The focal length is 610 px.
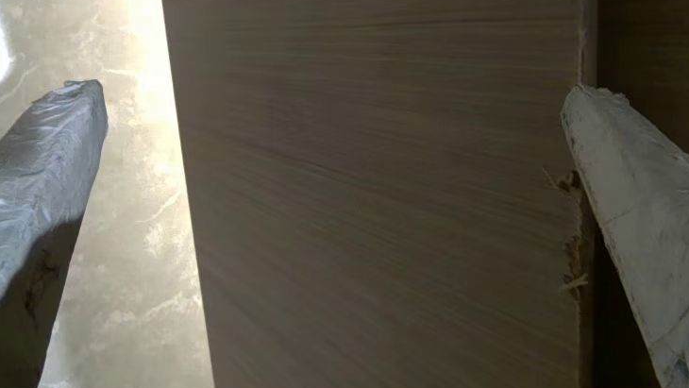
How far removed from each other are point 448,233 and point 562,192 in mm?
34

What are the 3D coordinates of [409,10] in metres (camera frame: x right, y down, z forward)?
(0.018, -0.050, 0.164)

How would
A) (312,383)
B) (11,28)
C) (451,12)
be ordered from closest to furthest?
(451,12) → (312,383) → (11,28)

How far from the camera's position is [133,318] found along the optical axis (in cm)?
55.2

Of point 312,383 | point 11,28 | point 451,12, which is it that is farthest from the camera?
point 11,28

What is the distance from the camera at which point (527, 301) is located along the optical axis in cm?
15.9

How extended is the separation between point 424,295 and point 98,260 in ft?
1.370

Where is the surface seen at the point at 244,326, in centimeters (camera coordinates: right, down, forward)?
(-4.8, 6.3, 29.5)

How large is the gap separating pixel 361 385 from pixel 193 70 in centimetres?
15.8

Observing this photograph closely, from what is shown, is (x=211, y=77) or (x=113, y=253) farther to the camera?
(x=113, y=253)

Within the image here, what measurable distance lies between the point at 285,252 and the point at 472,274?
9.3 centimetres

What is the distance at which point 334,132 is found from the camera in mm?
194

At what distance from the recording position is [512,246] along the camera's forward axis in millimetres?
154

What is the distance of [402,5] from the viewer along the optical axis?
16.5 centimetres

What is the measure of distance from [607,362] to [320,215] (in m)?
0.096

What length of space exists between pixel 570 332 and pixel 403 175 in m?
0.058

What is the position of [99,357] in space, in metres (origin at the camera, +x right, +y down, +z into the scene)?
(-0.221, 0.147, 0.540)

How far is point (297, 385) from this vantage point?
0.259m

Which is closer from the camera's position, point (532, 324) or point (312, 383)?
point (532, 324)

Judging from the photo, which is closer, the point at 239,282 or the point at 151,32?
the point at 239,282

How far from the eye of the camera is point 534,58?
0.141 meters

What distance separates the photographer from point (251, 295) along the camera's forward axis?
279 millimetres

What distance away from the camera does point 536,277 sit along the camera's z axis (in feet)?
0.508
